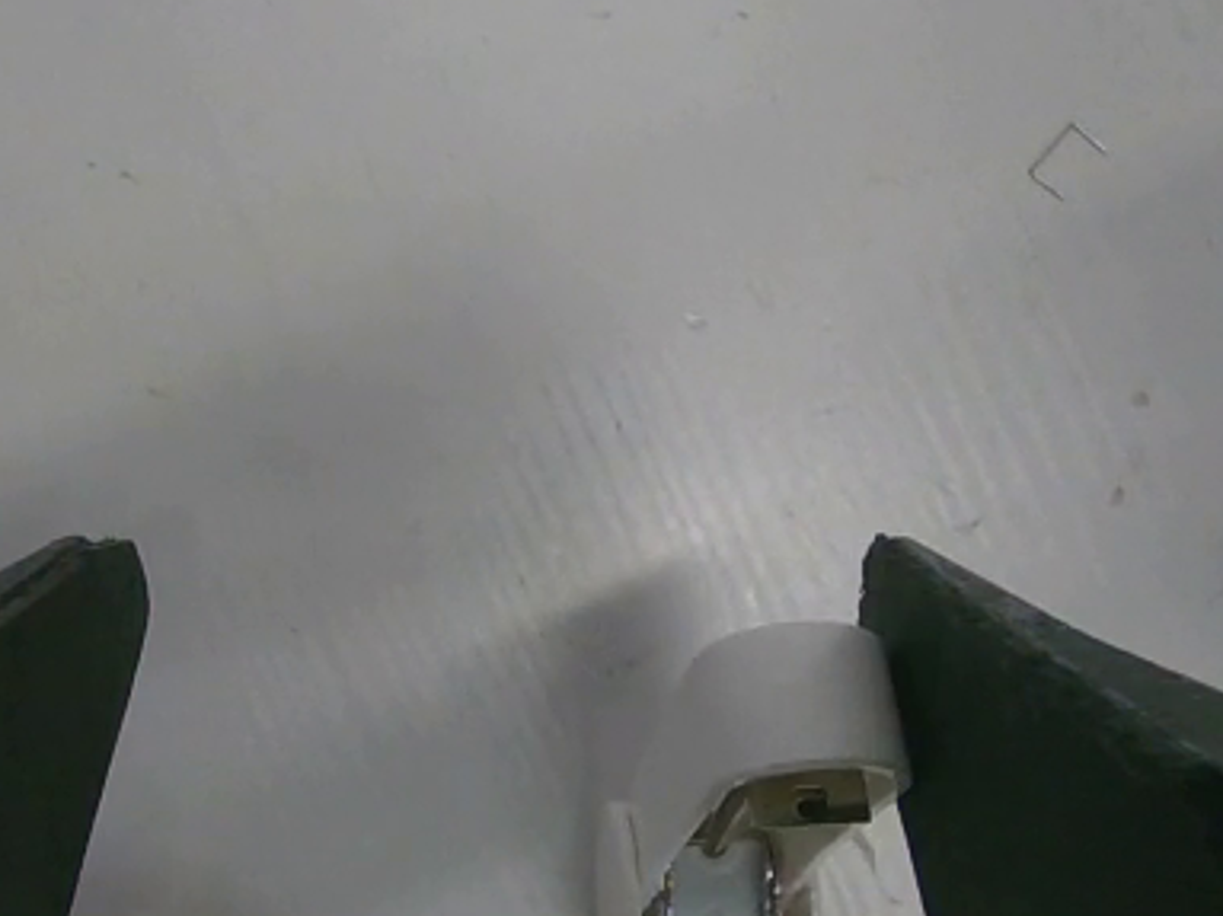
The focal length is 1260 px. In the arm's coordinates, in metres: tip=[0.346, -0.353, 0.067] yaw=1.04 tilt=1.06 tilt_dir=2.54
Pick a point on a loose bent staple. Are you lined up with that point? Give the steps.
Loose bent staple: pixel (1055, 151)
Spot straight below the gripper: (460, 585)
Offset right in the picture ≈ 0.100 m
Offset up in the picture ≈ 0.073 m
Picture right, in the arm's axes = (cos(yaw), sin(yaw)) = (cos(1.04), sin(1.04)) = (0.506, 0.862)
Picture up, in the arm's axes = (-sin(yaw), cos(yaw)) = (-0.862, 0.506)
Move = offset right · picture right + offset up · picture up = 0.100 · (0.506, 0.862) + 0.073 · (-0.862, 0.506) = (-0.012, 0.123) m
Target = tip + move = (0.346, -0.353) + (-0.012, 0.123) = (0.334, -0.230) m
Length of the move = √((-0.012)² + 0.123²) = 0.124 m
Lined up (within 0.02 m)? 0.124 ≥ 0.02, so no
